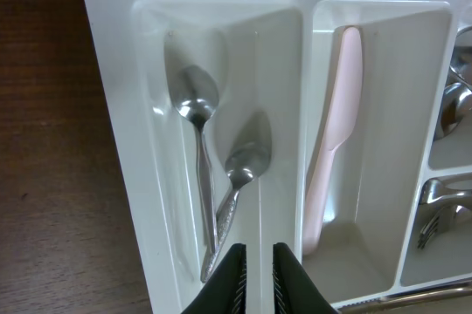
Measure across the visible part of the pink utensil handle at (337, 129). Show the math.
True size ≈ 17.2 cm
Edges: (309, 254), (359, 33)
Size in pixels = √((359 - 309)² + (254 - 33)²) = 227 px
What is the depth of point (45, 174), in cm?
17.6
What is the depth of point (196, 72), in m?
0.17
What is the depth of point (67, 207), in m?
0.19
